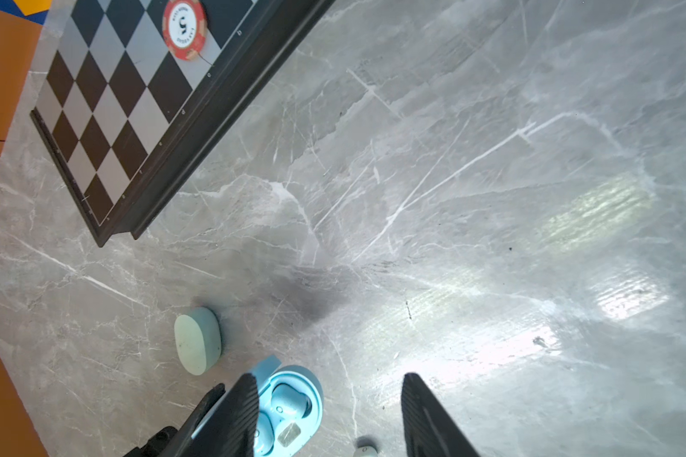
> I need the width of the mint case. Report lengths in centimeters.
4.5
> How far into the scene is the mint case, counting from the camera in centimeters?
27.2
